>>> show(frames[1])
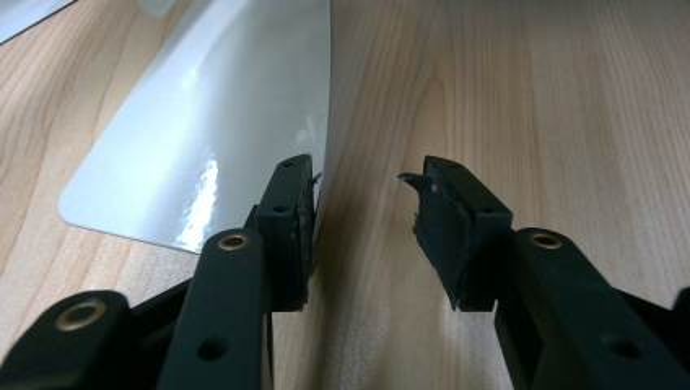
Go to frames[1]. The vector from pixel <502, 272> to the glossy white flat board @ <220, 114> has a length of 10.3 centimeters.
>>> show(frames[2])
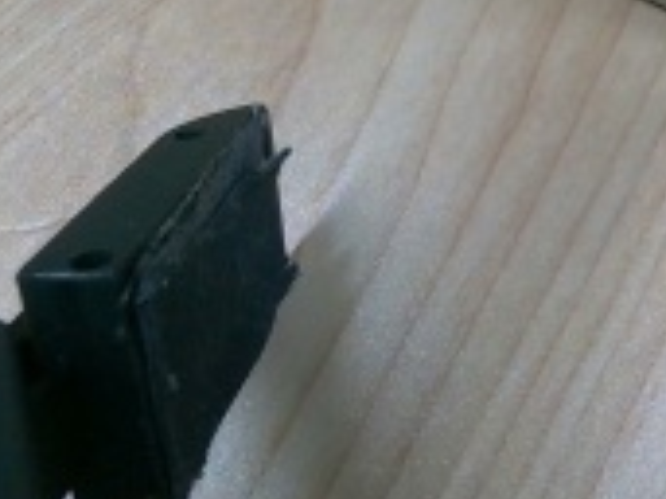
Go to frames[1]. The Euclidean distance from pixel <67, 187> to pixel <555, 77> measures 18.5 centimeters.
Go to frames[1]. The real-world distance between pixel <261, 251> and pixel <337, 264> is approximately 4.7 centimeters.
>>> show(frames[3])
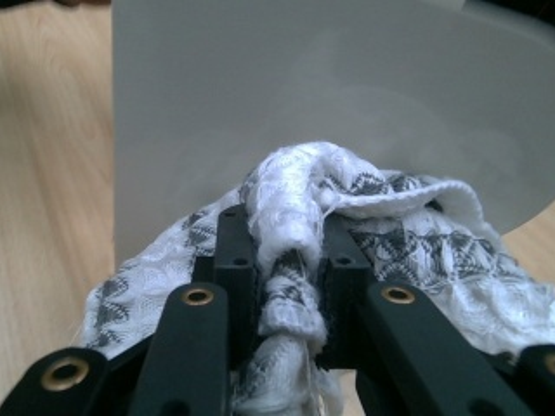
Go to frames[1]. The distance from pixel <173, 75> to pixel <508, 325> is 14.1 centimeters.
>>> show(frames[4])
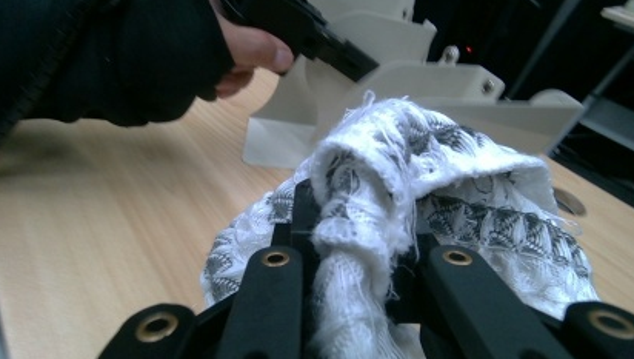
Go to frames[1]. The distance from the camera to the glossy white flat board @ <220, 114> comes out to 12.5 centimeters.
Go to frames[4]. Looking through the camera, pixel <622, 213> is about 41.8 centimeters away.
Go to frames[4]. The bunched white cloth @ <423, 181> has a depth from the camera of 8.5 centimeters.
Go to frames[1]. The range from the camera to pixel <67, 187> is 11.5 centimeters.
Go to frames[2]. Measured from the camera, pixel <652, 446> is 9.2 centimeters away.
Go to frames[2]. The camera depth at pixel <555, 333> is 10.0 centimeters.
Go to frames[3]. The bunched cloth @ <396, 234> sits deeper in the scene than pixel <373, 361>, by 3.5 centimeters.
